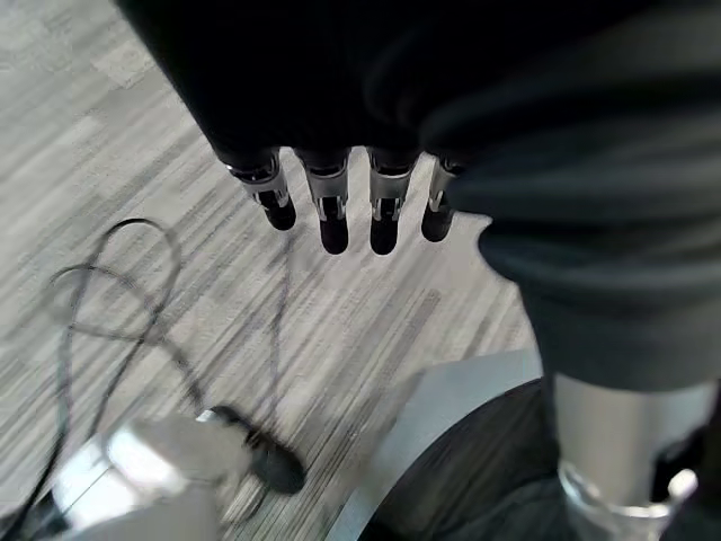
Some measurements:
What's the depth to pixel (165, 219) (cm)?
63.9 cm
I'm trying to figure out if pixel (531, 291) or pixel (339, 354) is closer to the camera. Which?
pixel (531, 291)
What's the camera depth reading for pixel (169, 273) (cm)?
62.5 cm
